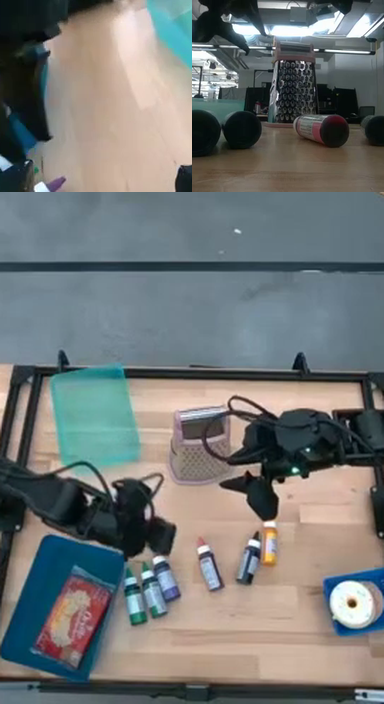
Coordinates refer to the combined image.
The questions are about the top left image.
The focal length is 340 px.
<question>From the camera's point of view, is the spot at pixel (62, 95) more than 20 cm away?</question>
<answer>Yes</answer>
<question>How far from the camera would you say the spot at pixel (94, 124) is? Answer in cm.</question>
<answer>46.4</answer>
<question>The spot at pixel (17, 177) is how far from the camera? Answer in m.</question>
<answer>0.087</answer>
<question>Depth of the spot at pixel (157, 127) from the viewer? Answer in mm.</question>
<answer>442</answer>
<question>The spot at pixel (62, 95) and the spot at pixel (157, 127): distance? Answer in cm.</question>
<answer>14.8</answer>
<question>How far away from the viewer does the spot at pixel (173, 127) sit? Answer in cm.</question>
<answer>43.7</answer>
